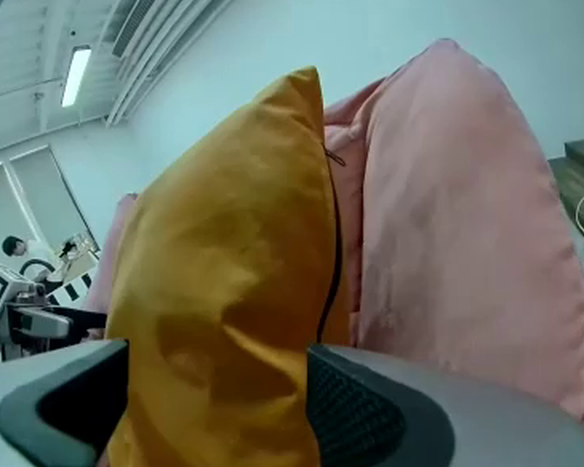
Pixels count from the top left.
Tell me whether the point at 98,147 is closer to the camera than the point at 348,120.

No.

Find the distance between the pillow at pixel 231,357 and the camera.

Around 12.1 cm.

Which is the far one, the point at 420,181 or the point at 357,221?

The point at 357,221.

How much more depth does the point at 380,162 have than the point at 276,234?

Around 7.7 cm.

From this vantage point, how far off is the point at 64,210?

Around 275.5 cm.

